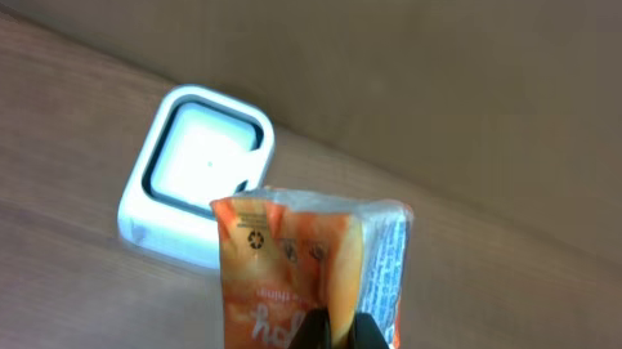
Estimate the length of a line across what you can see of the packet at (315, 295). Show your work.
True size ≈ 4.5 cm
Endpoints: (223, 302), (400, 289)
Apparent size = √((400 − 223)² + (302 − 289)²) = 177 px
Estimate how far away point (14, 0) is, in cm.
38.1
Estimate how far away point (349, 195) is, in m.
0.426
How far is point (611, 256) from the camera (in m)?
0.488
